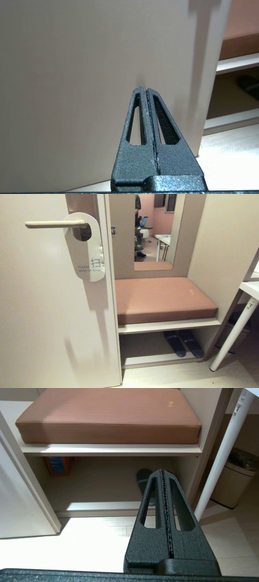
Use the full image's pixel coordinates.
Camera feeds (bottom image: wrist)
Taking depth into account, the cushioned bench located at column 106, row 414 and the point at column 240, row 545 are 0.866 metres apart.
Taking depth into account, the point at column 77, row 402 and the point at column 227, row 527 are 0.949 metres apart.
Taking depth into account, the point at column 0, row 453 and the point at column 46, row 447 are 0.155 metres apart.
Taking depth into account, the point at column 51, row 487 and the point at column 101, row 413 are 0.564 metres apart.
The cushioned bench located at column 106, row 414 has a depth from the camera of 0.680 metres.
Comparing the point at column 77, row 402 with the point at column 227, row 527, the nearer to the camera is the point at column 77, row 402.
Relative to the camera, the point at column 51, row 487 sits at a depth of 1.035 metres.
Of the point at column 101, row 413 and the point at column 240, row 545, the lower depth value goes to the point at column 101, row 413.
